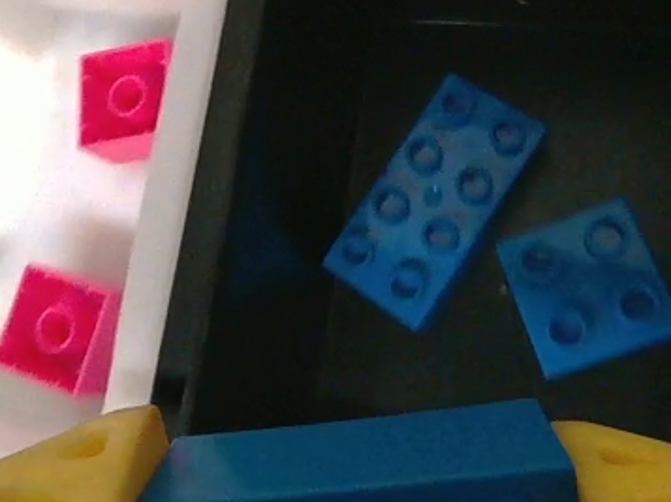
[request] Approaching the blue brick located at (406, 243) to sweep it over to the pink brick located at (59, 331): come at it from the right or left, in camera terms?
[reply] right
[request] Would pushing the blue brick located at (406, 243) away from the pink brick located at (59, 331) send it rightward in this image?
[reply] yes
